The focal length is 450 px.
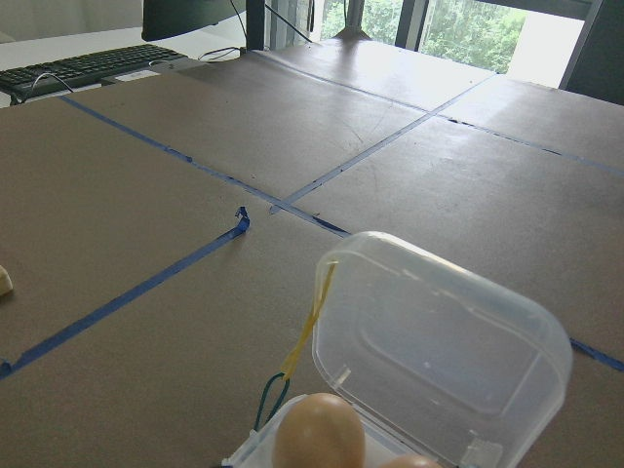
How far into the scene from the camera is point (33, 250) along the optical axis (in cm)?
36.8

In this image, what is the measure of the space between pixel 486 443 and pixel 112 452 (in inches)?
8.10

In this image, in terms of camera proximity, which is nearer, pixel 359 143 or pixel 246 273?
pixel 246 273

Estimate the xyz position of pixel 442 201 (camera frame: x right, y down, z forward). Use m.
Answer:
(0.146, -0.040, 0.512)

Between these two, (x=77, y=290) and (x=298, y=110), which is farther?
(x=298, y=110)

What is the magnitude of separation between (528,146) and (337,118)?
0.292 m

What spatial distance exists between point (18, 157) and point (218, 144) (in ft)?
0.716

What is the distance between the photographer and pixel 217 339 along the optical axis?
31.3 centimetres

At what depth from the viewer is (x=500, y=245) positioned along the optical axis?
45.3 cm

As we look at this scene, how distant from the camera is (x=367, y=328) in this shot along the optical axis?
295 mm

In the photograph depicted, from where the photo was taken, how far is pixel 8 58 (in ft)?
3.289

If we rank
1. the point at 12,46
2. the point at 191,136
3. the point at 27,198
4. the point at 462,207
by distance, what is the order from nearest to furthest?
the point at 27,198 → the point at 462,207 → the point at 191,136 → the point at 12,46

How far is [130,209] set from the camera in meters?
0.432

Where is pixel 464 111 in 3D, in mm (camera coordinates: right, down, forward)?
(263, -217, 785)

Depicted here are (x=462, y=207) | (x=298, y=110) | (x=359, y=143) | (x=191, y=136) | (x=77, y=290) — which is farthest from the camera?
(x=298, y=110)

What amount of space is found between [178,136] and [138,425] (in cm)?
40.4

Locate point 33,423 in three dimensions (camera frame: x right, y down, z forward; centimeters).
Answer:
(-15.5, 10.4, 25.0)

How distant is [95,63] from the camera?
39.15 inches

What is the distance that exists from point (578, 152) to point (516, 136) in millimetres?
93

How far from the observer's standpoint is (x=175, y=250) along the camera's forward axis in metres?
0.390

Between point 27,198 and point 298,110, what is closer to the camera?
point 27,198

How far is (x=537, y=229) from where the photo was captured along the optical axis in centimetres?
48.7

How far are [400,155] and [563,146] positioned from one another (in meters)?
0.291
